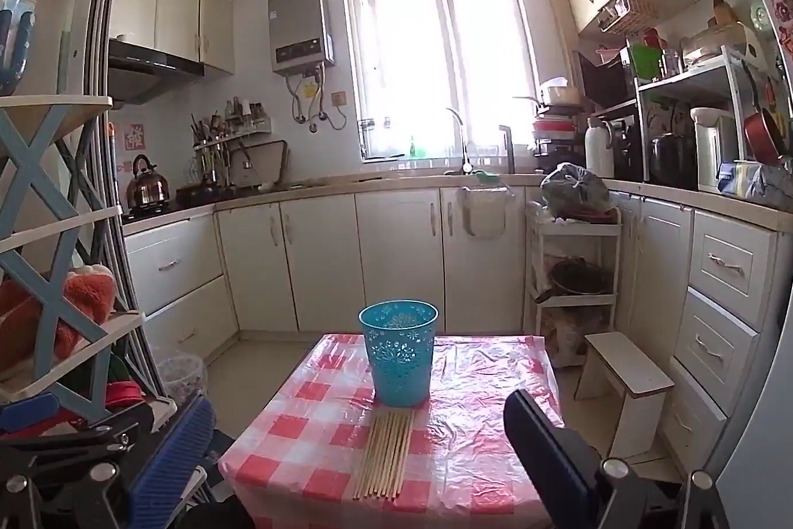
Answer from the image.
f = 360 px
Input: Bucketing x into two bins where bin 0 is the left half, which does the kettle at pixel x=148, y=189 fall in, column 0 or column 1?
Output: column 0
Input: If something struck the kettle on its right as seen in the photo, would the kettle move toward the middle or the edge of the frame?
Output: the edge
